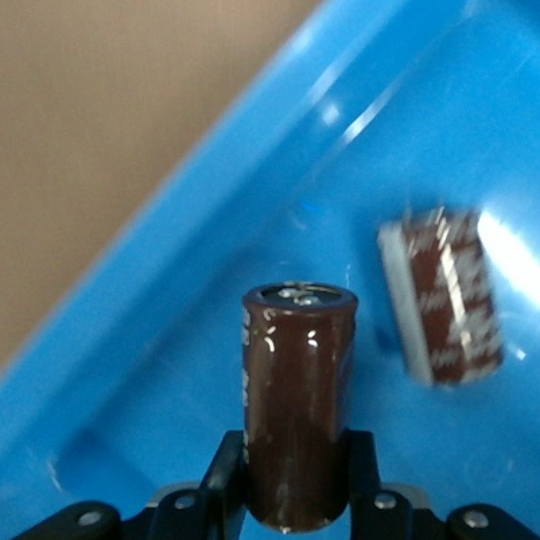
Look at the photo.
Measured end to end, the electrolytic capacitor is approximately 6 cm.
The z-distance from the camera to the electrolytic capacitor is 12 cm.
